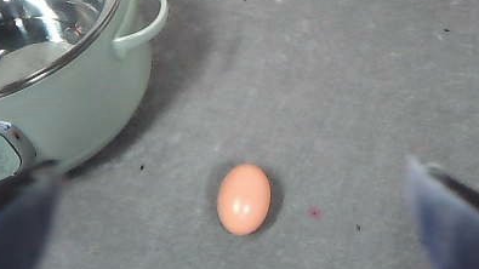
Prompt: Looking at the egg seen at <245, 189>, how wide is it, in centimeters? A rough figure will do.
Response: 4 cm.

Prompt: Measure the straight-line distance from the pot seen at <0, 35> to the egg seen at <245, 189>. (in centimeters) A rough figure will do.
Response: 31 cm.

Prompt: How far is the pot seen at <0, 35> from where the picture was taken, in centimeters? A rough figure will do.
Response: 56 cm.

